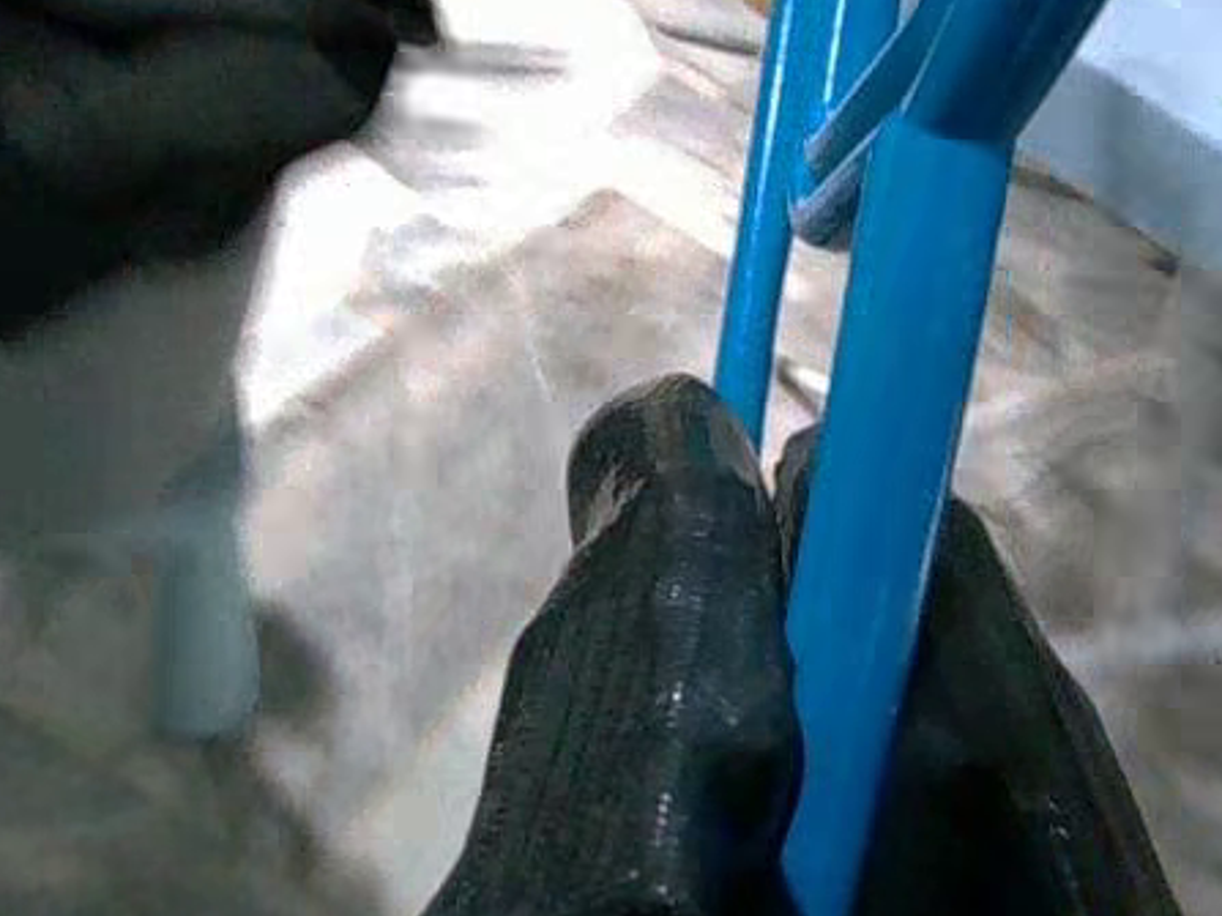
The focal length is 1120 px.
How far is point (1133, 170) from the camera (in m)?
0.359
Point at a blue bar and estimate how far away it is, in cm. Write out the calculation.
Pixel: (933, 200)
Edge pixels: (801, 908), (945, 140)
Size in the image = sqrt((945 - 801)^2 + (908 - 140)^2) = 781 px
Physical size: about 4.3 cm
Distance = focal length * physical size / size in the image = 1120 * 4.3 / 781 = 6.2 cm
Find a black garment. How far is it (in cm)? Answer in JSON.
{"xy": [75, 15], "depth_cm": 36.3}
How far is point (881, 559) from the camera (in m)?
0.062
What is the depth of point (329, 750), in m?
0.839
